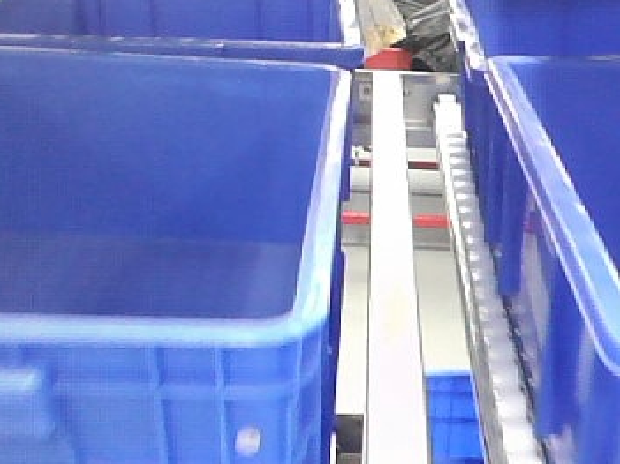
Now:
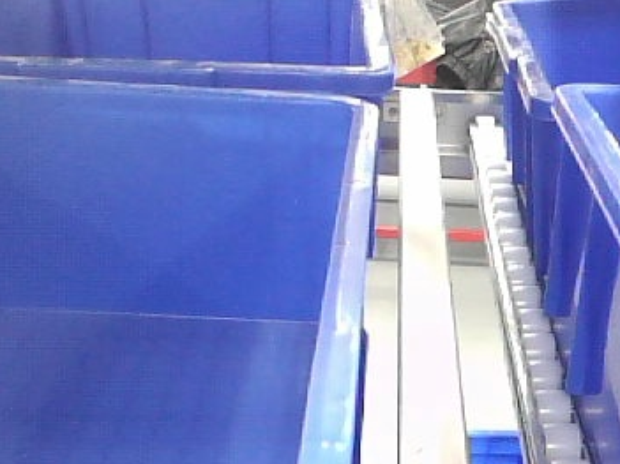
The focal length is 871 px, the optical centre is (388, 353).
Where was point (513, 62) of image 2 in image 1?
[461, 43]
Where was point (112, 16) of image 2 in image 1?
[122, 7]
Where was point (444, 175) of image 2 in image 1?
[412, 143]
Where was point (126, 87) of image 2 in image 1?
[156, 57]
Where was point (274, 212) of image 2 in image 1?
[271, 157]
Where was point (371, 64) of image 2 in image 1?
[345, 41]
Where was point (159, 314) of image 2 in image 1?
[179, 242]
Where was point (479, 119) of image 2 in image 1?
[441, 97]
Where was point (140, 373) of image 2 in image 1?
[167, 282]
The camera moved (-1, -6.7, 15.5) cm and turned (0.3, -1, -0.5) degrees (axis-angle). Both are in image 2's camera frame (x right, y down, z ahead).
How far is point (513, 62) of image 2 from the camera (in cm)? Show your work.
Same point in image 1: (461, 43)
Lens distortion: small
Corrected for the turn = (461, 43) rotated by (-0.3, 1, 0.5) degrees = (479, 48)
Parallax in x = 479 - 513 = -34 px
Pixels from centre = 479 - 388 = 91 px
Depth = (focal length · move right - pixels from centre · move ahead) / parallax = (871 · (-1) - 91 · 15.5) / (-34) = (-871 - 1410.5) / (-34) = -2281.5 / (-34) = 67.1 cm
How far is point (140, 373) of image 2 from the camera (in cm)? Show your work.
Same point in image 1: (167, 282)
Lens distortion: small
Corrected for the turn = (167, 282) rotated by (-0.3, 1, 0.5) degrees = (184, 285)
Parallax in y = 285 - 373 = -88 px
Pixels from centre = 285 - 353 = -68 px
Depth = (focal length · move down - pixels from centre · move ahead) / parallax = (871 · (-6.7) - (-68) · 15.5) / (-88) = (-5835.7 - (-1054)) / (-88) = -4781.7 / (-88) = 54.3 cm
